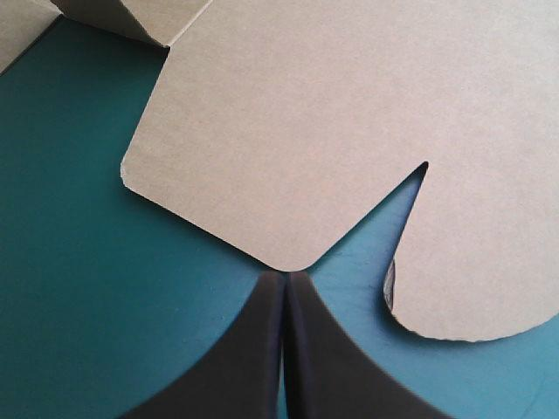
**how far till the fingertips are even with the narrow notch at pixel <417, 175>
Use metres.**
About 0.133 metres, forward only.

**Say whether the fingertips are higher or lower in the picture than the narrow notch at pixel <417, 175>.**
The fingertips are lower in the picture.

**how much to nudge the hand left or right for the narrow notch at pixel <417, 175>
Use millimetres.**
78 millimetres to the right to line up with the narrow notch at pixel <417, 175>.

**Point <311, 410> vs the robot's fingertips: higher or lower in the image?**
Point <311, 410> is lower in the image.

